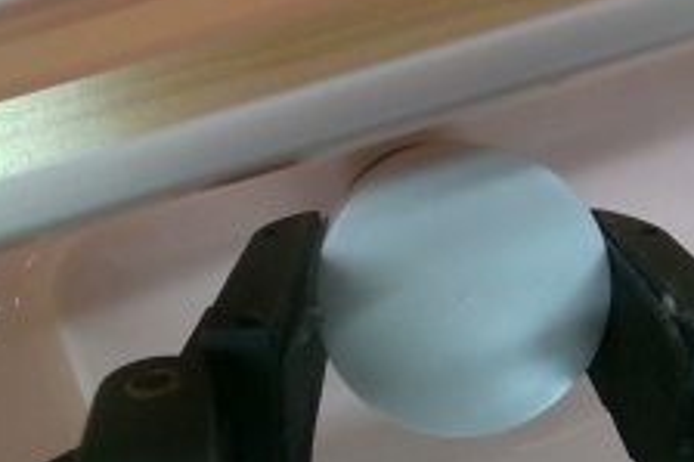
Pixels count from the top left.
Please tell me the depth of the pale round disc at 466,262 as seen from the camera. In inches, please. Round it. 3 in.
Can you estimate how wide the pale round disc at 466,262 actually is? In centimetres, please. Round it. 4 cm.
